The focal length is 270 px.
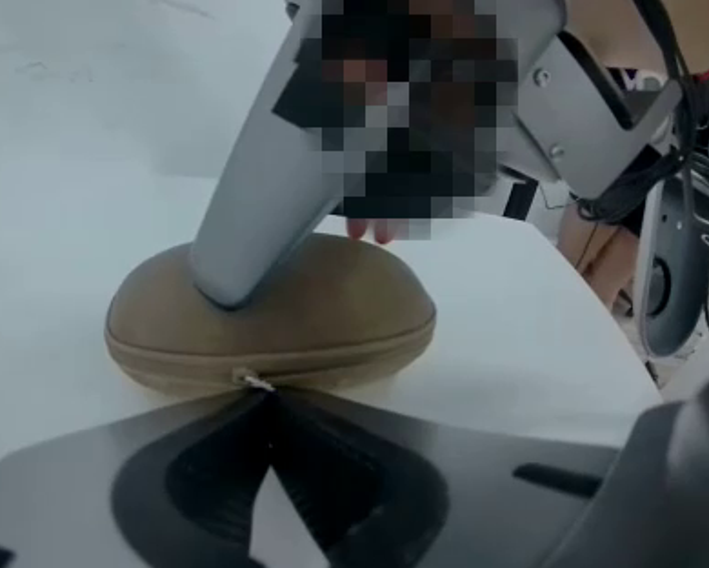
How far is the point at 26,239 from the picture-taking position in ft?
0.50

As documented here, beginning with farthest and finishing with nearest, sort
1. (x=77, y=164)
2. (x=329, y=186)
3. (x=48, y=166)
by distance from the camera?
(x=77, y=164) → (x=48, y=166) → (x=329, y=186)

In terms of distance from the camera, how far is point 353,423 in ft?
0.27

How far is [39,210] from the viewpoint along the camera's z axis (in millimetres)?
163

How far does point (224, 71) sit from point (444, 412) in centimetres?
74.4

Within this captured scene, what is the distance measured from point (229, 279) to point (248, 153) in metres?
0.04

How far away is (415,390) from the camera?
16.1 centimetres

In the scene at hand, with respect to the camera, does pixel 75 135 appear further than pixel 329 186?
Yes

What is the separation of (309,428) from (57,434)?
12.9cm

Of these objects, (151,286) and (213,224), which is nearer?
(213,224)

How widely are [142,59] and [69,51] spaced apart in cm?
13.6

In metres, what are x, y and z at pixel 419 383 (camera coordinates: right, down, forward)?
(0.040, 0.058, 0.166)

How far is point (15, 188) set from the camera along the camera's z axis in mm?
128

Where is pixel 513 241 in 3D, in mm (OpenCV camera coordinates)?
(217, -53, 371)

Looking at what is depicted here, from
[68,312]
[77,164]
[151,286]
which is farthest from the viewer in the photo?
[77,164]

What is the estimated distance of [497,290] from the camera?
26.6cm

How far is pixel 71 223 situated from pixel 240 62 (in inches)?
24.93

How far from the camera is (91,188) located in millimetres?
232

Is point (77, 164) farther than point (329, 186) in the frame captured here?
Yes

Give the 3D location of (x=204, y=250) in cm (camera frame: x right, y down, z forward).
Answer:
(-4.6, -1.0, 7.5)

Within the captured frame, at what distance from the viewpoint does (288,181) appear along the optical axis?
0.07m

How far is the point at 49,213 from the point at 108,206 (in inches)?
2.99

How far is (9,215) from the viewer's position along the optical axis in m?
0.13
